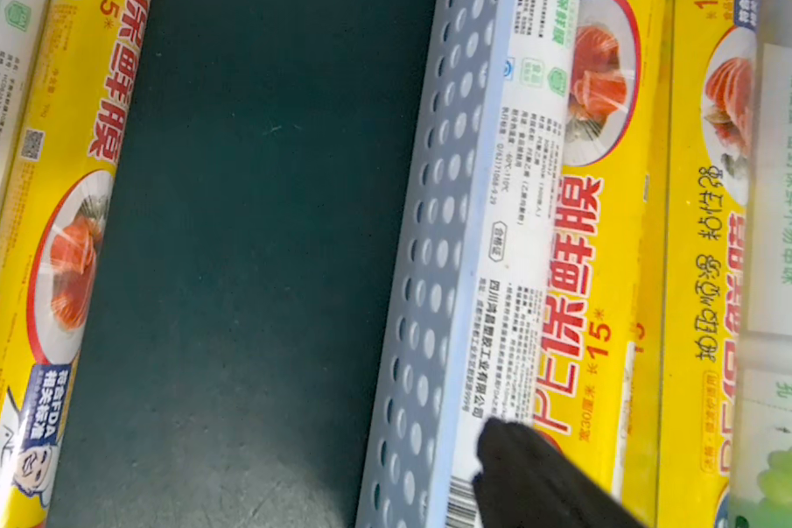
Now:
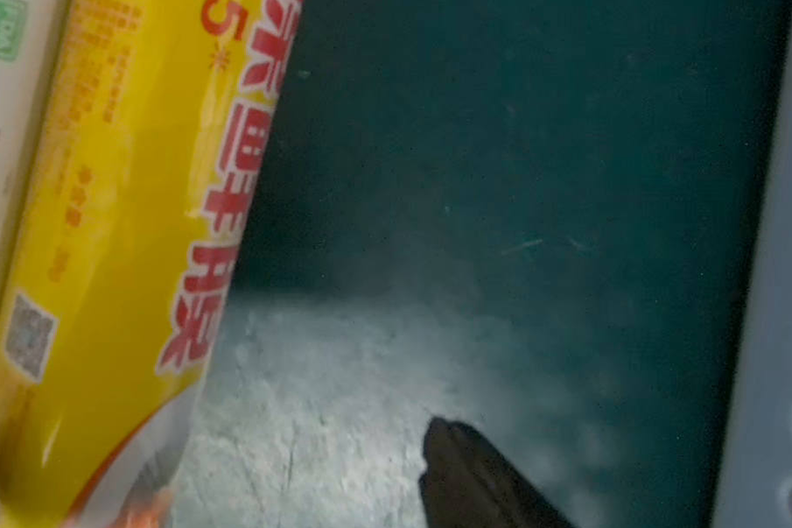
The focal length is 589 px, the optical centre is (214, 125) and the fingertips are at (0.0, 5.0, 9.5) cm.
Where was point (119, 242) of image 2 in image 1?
[70, 99]
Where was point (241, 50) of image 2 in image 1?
[117, 21]
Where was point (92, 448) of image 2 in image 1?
[59, 189]
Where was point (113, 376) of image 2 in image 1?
[68, 157]
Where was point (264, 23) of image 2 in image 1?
[126, 11]
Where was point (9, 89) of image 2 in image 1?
[24, 42]
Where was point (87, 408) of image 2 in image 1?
[57, 171]
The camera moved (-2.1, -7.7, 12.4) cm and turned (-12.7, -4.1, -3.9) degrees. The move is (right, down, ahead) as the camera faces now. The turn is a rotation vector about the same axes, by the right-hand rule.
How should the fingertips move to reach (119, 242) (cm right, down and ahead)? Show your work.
Same point in image 1: (70, 99)
Lens distortion: small
Without the rotation = (70, 99) rotated by (12.7, 4.1, 3.9) degrees = (116, -43)
Parallax in y = -43 − 242 = -285 px
Pixels from centre = -43 − 125 = -168 px
Depth = (focal length × move down − pixels from centre × move ahead) ÷ parallax = (589 × (-7.7) − (-168) × 12.4) ÷ (-285) = (-4535.3 − (-2083.2)) ÷ (-285) = -2452.1 ÷ (-285) = 8.6 cm
Right of the camera = (x − centre x) × depth ÷ focal length = (119 − 214) × 8.6 ÷ 589 = -1.4 cm
Down from the camera = (y − centre y) × depth ÷ focal length = (242 − 125) × 8.6 ÷ 589 = 1.7 cm
Offset = (right, down, depth) − fingertips = (-1.4, 1.7, 8.6) − (0.0, 5.0, 9.5) = (-1.4, -3.3, -0.9) cm
Between the fingers? no
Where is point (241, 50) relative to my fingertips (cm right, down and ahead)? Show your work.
Same point in image 1: (117, 21)
Lens distortion: small
Without the rotation = (117, 21) rotated by (12.7, 4.1, 3.9) degrees = (167, -125)
Parallax in y = -125 − 50 = -175 px
Pixels from centre = -125 − 125 = -250 px
Depth = (focal length × move down − pixels from centre × move ahead) ÷ parallax = (589 × (-7.7) − (-250) × 12.4) ÷ (-175) = (-4535.3 − (-3100)) ÷ (-175) = -1435.3 ÷ (-175) = 8.2 cm
Right of the camera = (x − centre x) × depth ÷ focal length = (241 − 214) × 8.2 ÷ 589 = 0.4 cm
Down from the camera = (y − centre y) × depth ÷ focal length = (50 − 125) × 8.2 ÷ 589 = -1.0 cm
Offset = (right, down, depth) − fingertips = (0.4, -1.0, 8.2) − (0.0, 5.0, 9.5) = (0.4, -6.0, -1.3) cm
Between the fingers? no
